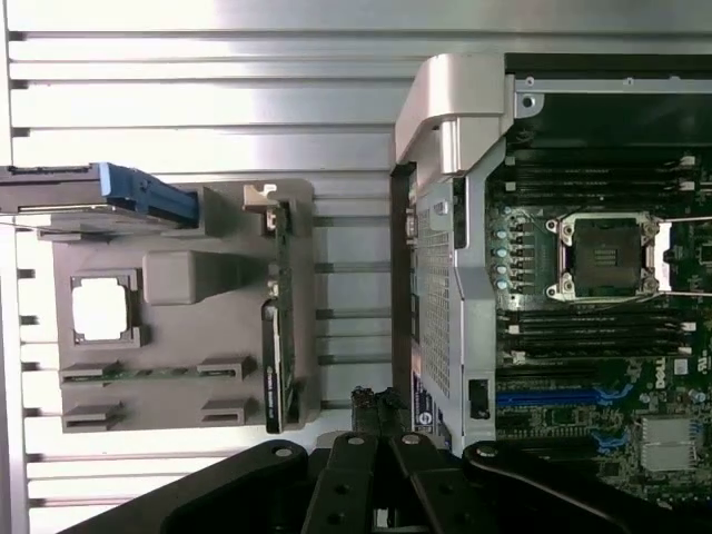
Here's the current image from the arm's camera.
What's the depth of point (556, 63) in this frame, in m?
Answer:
0.211 m
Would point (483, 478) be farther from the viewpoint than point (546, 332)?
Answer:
no
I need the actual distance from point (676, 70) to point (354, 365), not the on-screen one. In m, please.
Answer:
0.294 m
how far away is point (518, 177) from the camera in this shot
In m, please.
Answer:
0.356 m
